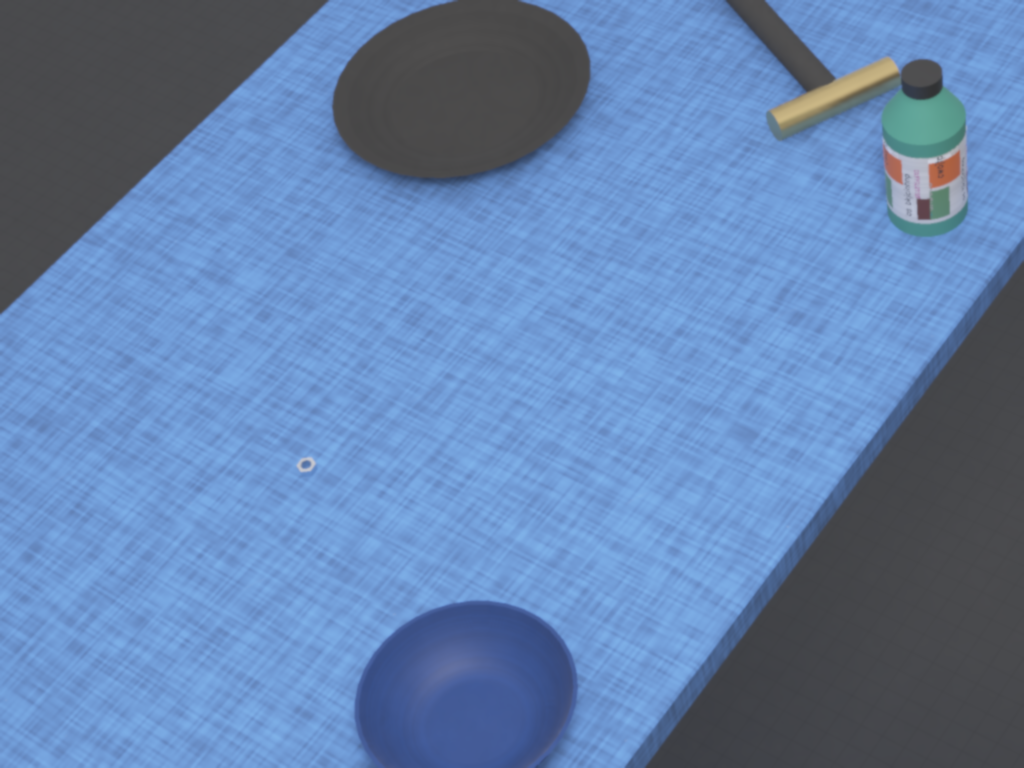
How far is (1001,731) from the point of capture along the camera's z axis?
2415 millimetres

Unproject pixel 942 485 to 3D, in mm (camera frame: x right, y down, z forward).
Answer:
(519, 122, 2642)

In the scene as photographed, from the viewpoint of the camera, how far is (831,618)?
254.8 cm

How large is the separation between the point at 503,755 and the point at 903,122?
1.804 ft

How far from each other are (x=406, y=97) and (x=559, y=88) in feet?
0.45

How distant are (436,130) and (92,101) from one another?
1666 mm

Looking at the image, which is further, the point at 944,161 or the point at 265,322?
the point at 265,322

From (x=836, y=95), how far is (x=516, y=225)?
0.910 feet

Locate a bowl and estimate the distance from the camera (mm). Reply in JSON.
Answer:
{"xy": [467, 690], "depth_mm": 1479}

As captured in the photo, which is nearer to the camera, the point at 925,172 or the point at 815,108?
the point at 925,172

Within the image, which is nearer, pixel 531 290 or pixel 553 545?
pixel 553 545

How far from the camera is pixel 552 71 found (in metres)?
1.86

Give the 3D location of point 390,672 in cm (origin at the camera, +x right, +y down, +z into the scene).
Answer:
(-8.2, 19.4, 147.5)

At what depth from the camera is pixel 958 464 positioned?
2.66m

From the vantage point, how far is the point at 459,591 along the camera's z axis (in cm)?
153.9

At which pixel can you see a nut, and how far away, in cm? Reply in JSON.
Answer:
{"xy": [307, 463], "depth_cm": 163.5}

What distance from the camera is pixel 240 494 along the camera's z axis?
1.63 metres

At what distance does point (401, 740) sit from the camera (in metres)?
1.46

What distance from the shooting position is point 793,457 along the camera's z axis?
5.129 ft
